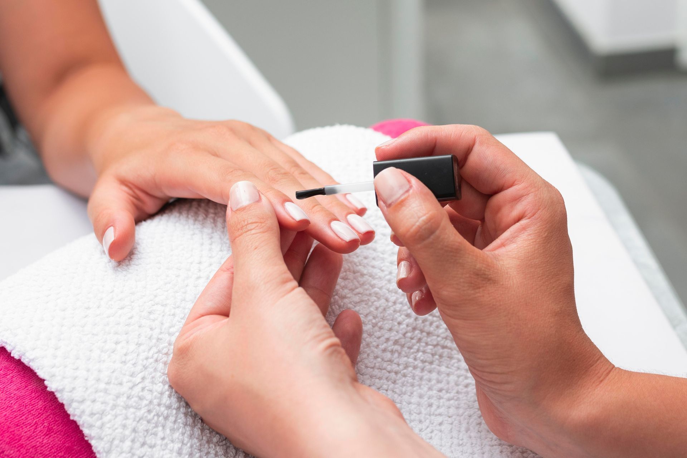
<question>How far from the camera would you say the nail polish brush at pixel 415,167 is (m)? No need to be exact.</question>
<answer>0.37 metres</answer>
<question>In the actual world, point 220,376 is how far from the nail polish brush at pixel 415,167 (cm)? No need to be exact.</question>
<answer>12 centimetres</answer>
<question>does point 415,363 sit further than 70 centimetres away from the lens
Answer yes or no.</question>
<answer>no</answer>
